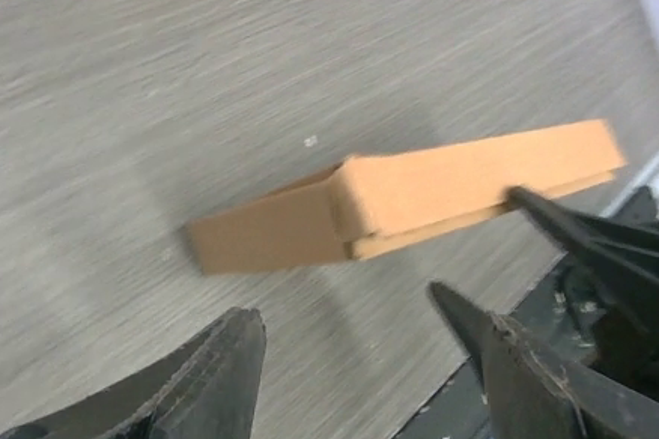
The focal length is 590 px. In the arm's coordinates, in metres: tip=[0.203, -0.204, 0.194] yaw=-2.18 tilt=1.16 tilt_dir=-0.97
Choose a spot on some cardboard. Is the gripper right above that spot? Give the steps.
Cardboard: pixel (363, 208)
Going straight down, the gripper lands at: (138, 327)
Gap right in the image ~ 0.032 m
Gap up in the image ~ 0.040 m
Image right, in the arm's axes = (cos(yaw), sin(yaw)) = (cos(-2.18), sin(-2.18)) = (-0.572, -0.820)
Image up, in the arm's axes = (-sin(yaw), cos(yaw)) = (0.820, -0.572)
Move = gap right * image right + gap up * image up = 0.032 * (-0.572, -0.820) + 0.040 * (0.820, -0.572) = (0.014, -0.049) m
Target = tip + move = (0.203, -0.204) + (0.014, -0.049) = (0.217, -0.253) m
Length of the move = sqrt(0.014**2 + (-0.049)**2) = 0.051 m
Lined up (within 0.02 m)? 0.051 >= 0.02, so no
